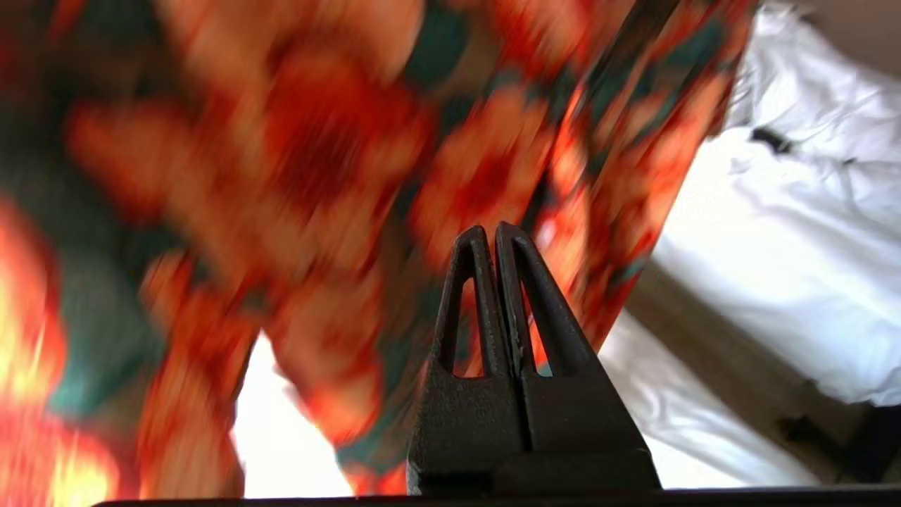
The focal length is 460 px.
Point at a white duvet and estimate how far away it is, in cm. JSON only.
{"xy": [780, 243], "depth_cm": 106.4}
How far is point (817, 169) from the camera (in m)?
1.122
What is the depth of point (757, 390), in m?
1.389
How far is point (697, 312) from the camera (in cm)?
145.8
